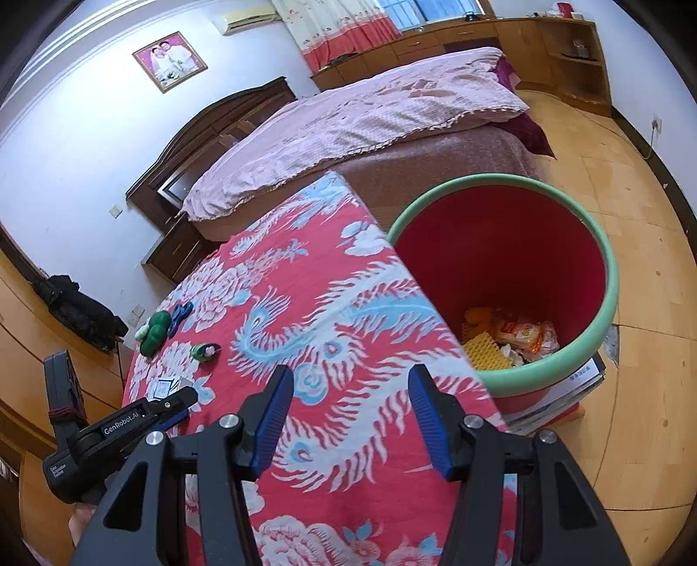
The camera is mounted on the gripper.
Depth estimate for the point at (x=340, y=394), please. A rough figure will do. -> about 173 mm
For the point at (x=383, y=166) and the point at (x=161, y=171), whose distance to the camera is larger? -> the point at (x=161, y=171)
The point at (x=275, y=106) closer than the point at (x=317, y=122)? (Y/N) -> N
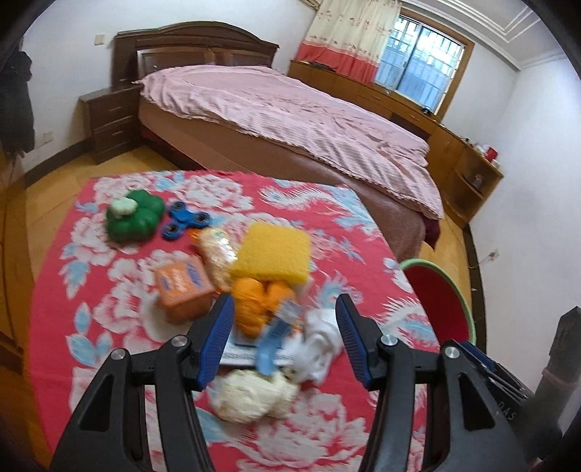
Depth estimate for the point at (x=353, y=133), please. A rough figure will do. -> about 1063 mm
For the point at (x=243, y=355) and the point at (x=473, y=186), whose distance to the camera is larger? -> the point at (x=473, y=186)
The point at (x=213, y=385) closer than the point at (x=404, y=102)? (Y/N) -> Y
